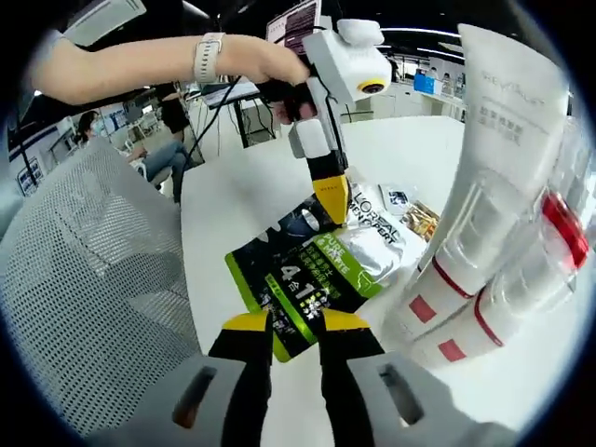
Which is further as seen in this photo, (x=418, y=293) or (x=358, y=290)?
(x=358, y=290)

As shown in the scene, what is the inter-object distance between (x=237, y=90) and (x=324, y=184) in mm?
359

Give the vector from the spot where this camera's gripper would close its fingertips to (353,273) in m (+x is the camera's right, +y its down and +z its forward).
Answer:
(0.034, -0.015, 0.020)

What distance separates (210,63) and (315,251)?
0.680 ft

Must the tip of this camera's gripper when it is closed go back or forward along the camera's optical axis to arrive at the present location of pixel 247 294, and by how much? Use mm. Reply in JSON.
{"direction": "forward", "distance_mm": 21}

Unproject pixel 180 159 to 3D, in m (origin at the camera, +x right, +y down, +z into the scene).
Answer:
(-0.861, -0.472, 1.229)

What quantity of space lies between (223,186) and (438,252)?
279 millimetres

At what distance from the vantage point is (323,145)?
14.1 cm

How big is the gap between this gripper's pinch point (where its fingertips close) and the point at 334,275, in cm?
3.3

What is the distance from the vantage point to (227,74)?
146 millimetres

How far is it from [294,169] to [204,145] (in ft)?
5.215

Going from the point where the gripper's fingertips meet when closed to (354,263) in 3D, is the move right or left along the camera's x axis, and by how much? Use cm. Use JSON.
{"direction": "right", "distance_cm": 3.6}

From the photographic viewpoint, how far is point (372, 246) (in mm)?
161

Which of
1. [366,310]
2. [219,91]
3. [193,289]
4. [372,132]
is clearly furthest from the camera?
[219,91]

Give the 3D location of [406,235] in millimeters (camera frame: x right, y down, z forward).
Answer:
(108, 12, 171)

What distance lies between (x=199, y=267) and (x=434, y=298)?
18.8 centimetres

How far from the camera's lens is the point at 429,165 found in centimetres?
28.0

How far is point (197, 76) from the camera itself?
0.137 m

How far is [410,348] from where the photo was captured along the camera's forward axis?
9.3 cm

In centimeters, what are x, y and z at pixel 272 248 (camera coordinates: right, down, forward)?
(-2.1, 2.3, 17.9)

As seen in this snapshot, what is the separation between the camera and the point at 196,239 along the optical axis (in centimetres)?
20.0

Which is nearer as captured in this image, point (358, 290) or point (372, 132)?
point (358, 290)

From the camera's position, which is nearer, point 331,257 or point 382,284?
point 382,284

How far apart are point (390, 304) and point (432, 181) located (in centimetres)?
22.0

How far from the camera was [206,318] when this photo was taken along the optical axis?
0.134 meters

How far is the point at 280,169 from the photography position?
29.6 centimetres

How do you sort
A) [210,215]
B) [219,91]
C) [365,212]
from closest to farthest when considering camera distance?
1. [365,212]
2. [210,215]
3. [219,91]
